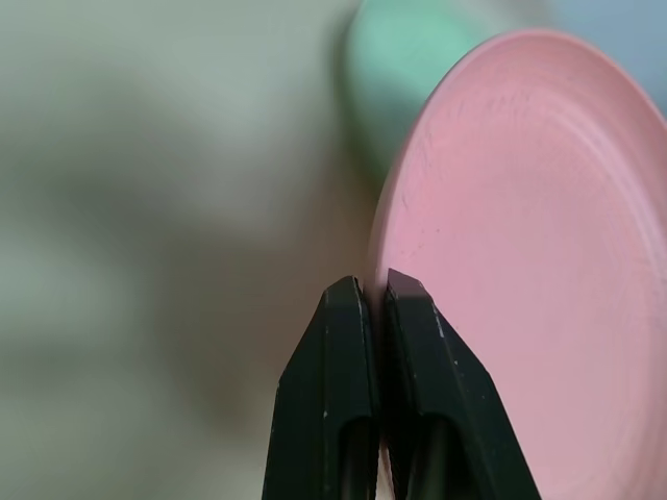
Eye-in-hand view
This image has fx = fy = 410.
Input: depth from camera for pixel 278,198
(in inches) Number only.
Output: 7
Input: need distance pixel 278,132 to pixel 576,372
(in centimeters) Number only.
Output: 16
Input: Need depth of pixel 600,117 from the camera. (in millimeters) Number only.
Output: 175
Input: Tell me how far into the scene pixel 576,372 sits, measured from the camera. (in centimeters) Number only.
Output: 16
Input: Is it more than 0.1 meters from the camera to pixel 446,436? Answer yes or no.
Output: No.
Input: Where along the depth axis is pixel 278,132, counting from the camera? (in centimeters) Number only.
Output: 20
